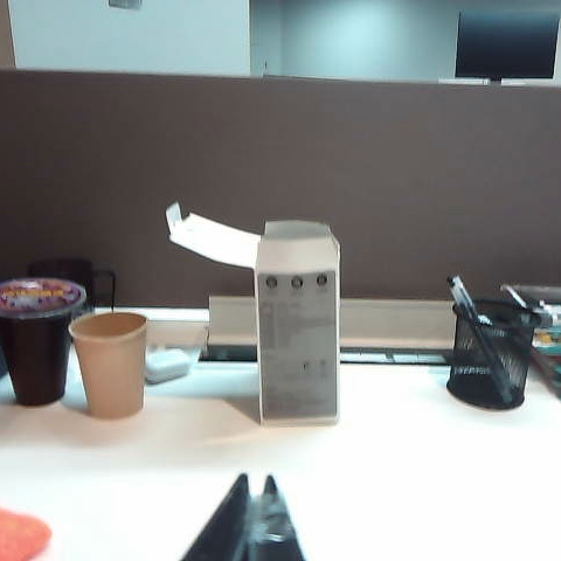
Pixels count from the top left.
Hey, is the cardboard box at pixel (297, 320) within 20 inches of your fingertips right now? Format: JSON
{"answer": true}
